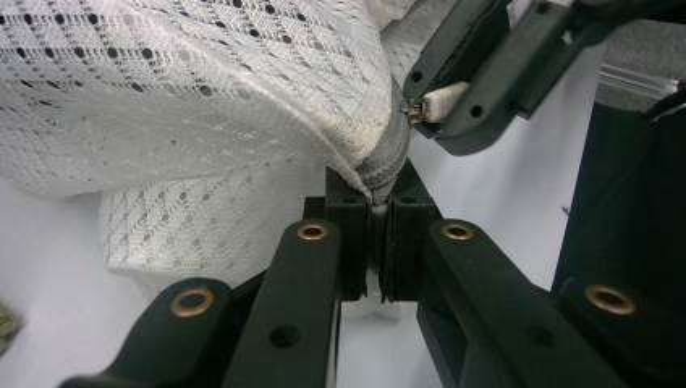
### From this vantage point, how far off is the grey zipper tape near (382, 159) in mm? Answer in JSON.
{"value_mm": 96}

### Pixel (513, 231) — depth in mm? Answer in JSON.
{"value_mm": 146}

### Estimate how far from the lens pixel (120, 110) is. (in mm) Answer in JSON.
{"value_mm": 87}

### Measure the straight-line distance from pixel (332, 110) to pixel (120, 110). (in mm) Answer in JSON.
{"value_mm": 53}

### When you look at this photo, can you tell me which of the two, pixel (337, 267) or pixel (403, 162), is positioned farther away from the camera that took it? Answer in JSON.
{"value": "pixel (403, 162)"}

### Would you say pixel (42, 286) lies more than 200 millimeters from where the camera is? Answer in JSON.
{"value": false}

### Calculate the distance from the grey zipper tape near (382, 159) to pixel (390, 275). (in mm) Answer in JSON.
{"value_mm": 31}

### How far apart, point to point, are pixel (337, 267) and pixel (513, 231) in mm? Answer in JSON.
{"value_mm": 108}

